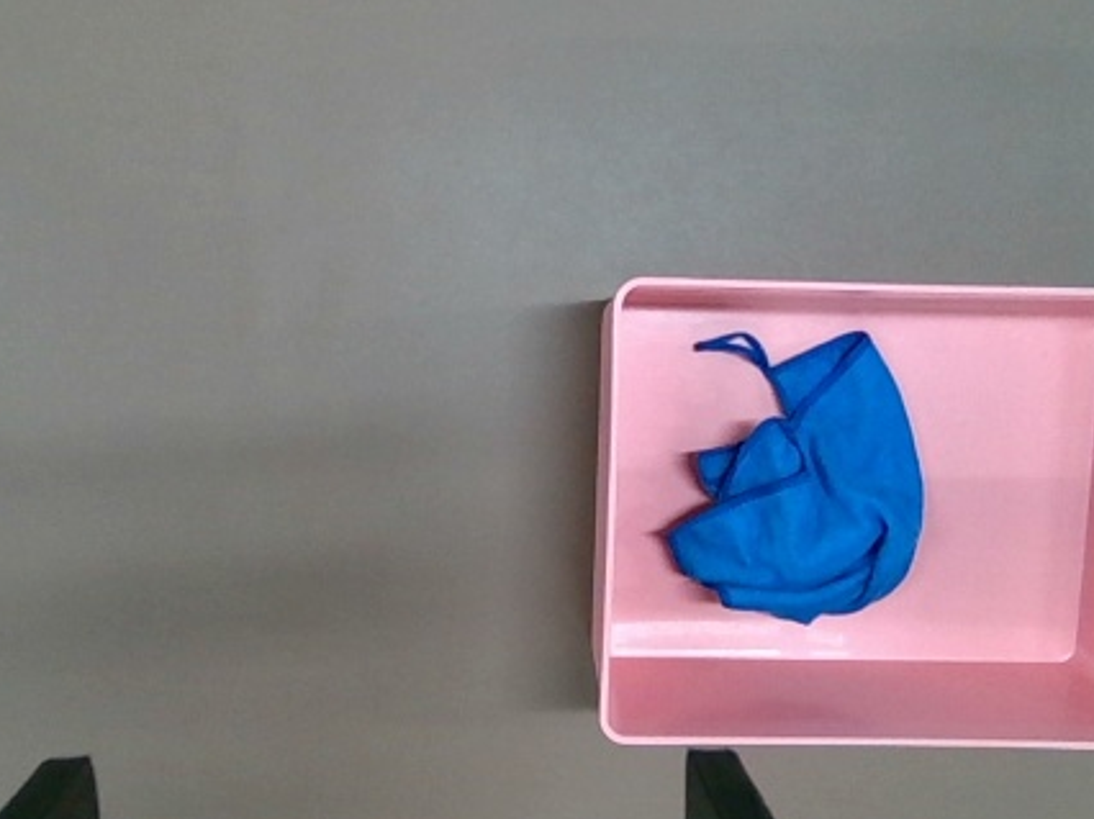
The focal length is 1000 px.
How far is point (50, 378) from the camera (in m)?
0.603
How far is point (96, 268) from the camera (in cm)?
59.5
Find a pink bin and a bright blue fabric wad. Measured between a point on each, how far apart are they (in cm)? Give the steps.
Pink bin: at (1054, 622), depth ≈ 61.5 cm
Bright blue fabric wad: at (807, 532), depth ≈ 56.2 cm
Gap across the image ≈ 18.5 cm
Depth gap = 61.5 - 56.2 = 5.3 cm
Straight-line distance = √(gap across the image² + depth gap²) = √(18.5² + 5.3²) = 19.2 cm
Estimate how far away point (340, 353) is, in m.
0.601
